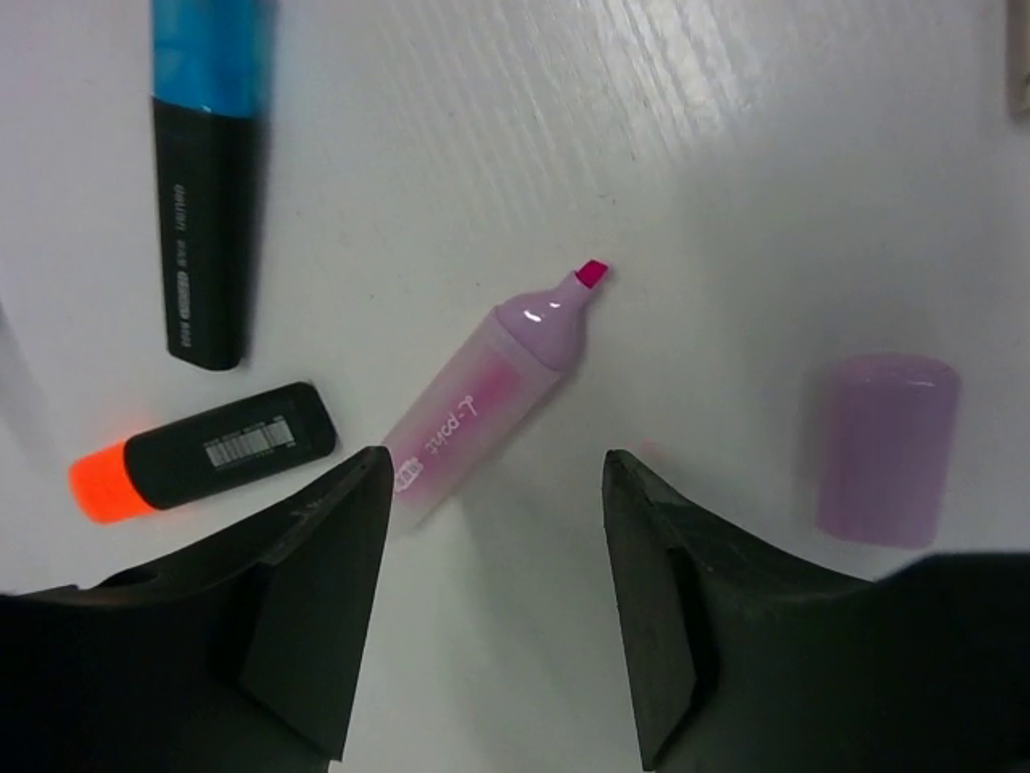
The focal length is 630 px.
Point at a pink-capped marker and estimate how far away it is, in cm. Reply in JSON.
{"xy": [527, 345], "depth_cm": 15.0}
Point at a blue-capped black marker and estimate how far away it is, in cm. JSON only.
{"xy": [210, 41], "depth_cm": 14.8}
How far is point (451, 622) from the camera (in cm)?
20.2
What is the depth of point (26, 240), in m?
0.206
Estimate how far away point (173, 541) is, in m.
0.233
